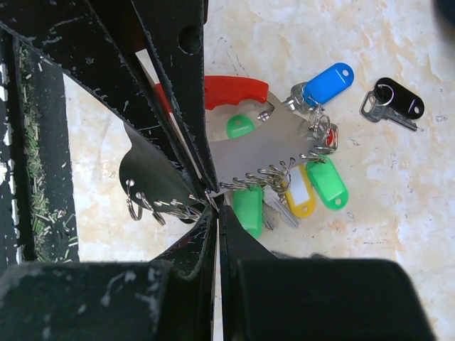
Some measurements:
**Question:** If a conveyor moved the yellow tag @ (301, 198) sideways until it reached the gripper, would it carry the yellow tag @ (301, 198) left or right in the camera image?
**Answer:** left

**Question:** Measuring sideways from the glossy green tag @ (325, 180), which edge of the frame, left or right, could a ruler reach in the shortest distance?
**Answer:** right

**Question:** Is the gripper's left side, from the camera's view, the side facing the blue tag @ (335, 79)?
**Answer:** no

